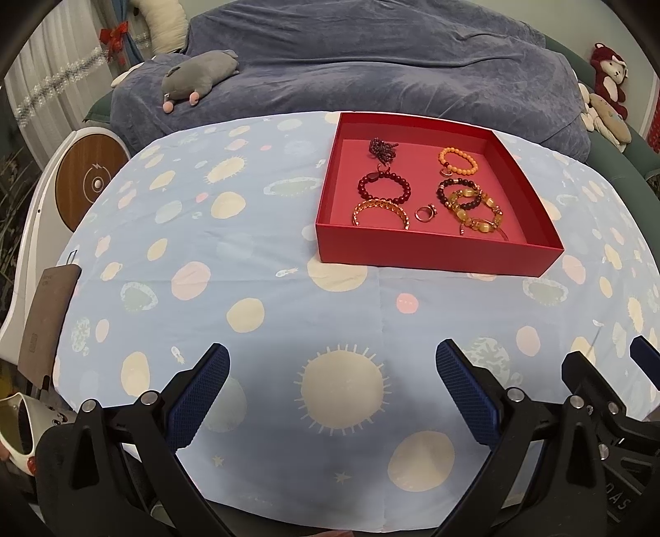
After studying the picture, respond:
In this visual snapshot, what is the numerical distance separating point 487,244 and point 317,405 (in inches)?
7.29

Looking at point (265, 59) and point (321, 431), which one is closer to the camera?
point (321, 431)

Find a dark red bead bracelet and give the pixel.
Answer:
(384, 188)

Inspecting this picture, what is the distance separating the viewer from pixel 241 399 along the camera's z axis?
170mm

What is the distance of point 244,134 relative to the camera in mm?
410

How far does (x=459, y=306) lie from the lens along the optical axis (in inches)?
7.96

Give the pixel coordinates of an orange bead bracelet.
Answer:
(458, 160)

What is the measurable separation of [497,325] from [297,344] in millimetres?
176

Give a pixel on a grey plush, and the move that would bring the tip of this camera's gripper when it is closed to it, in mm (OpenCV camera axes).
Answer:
[198,78], offset (-540, -806, 580)

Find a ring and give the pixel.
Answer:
(425, 214)

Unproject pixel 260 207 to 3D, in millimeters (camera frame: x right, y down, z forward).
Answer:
(-82, -71, 284)

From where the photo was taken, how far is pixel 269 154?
0.353 m

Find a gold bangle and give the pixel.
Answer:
(381,210)

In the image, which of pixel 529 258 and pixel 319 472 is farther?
pixel 529 258

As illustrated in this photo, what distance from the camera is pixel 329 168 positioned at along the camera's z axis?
242mm

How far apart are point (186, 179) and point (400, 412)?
0.418 m

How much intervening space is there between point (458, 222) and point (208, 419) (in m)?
0.311

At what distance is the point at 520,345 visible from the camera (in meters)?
0.174

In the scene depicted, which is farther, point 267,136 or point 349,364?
point 267,136

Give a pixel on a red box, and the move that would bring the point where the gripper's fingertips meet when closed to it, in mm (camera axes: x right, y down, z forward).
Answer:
(437, 252), offset (89, -48, 69)

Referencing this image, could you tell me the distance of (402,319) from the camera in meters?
0.200

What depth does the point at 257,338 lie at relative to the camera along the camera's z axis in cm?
19.8

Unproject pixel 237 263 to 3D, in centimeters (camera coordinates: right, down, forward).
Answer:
(-9.3, -0.5, 24.2)
